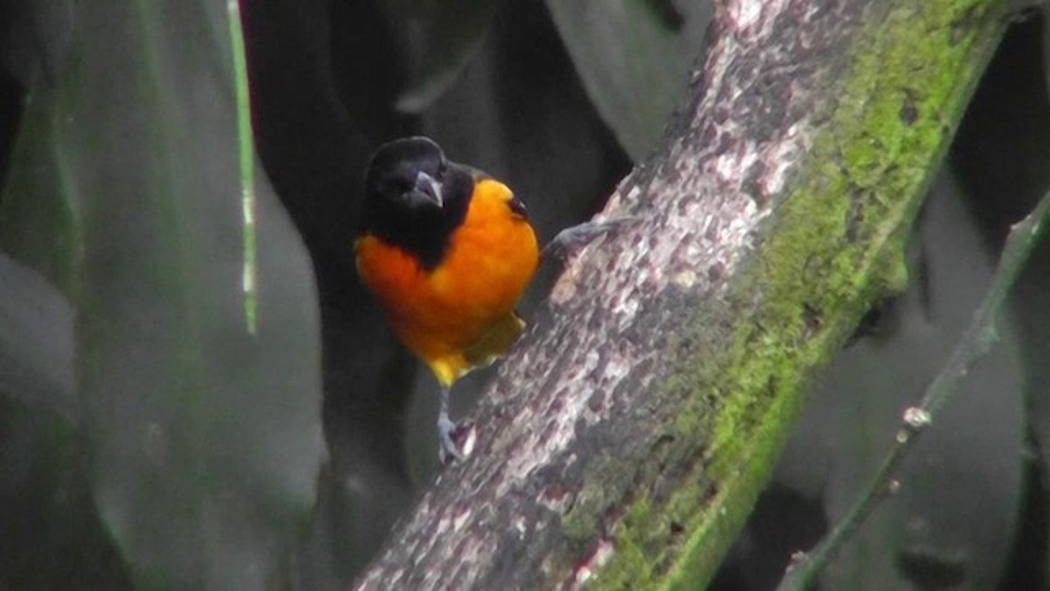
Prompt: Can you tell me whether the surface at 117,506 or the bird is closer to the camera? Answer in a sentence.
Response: The surface at 117,506 is nearer the lens.

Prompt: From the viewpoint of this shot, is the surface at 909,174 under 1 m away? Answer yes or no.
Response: Yes

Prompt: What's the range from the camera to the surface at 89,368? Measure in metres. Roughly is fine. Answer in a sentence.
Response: I'd estimate 0.61 m.

